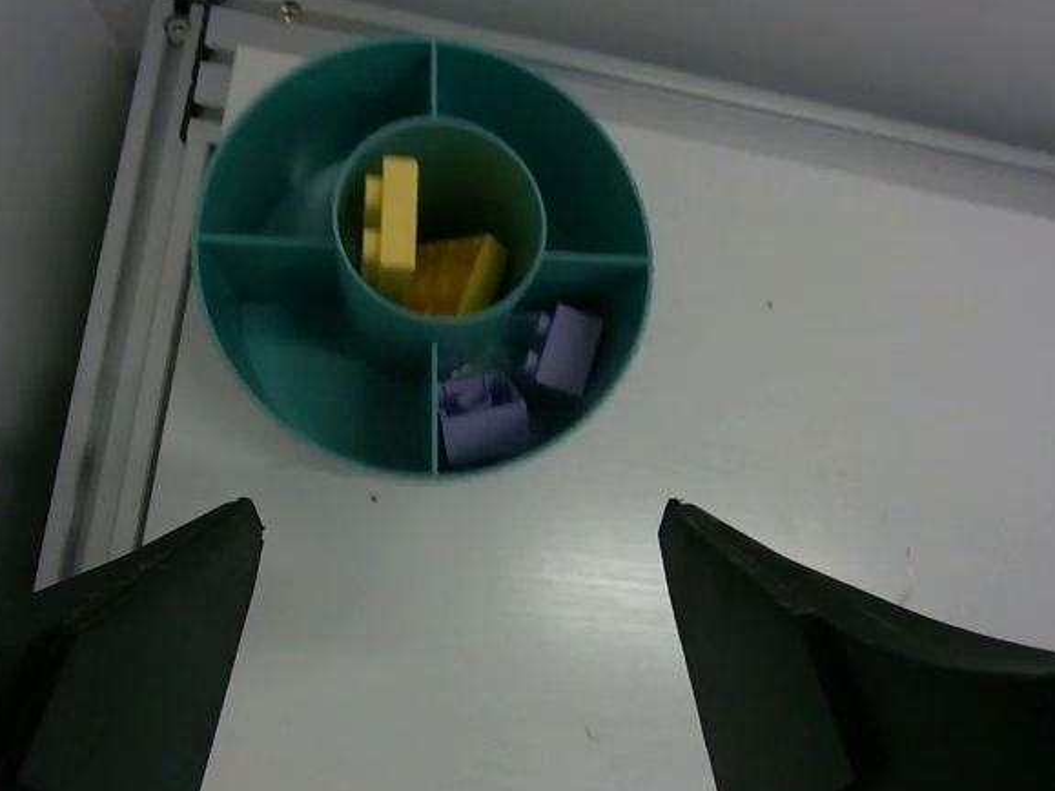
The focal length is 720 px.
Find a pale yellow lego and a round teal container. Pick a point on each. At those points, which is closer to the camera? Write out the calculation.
Pale yellow lego: pixel (399, 170), depth ≈ 20.1 cm
Round teal container: pixel (347, 367), depth ≈ 28.9 cm
Depths: 20.1 < 28.9
Closer to the camera: pale yellow lego
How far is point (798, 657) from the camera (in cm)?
8.5
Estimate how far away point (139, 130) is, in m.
0.355
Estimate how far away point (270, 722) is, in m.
0.290
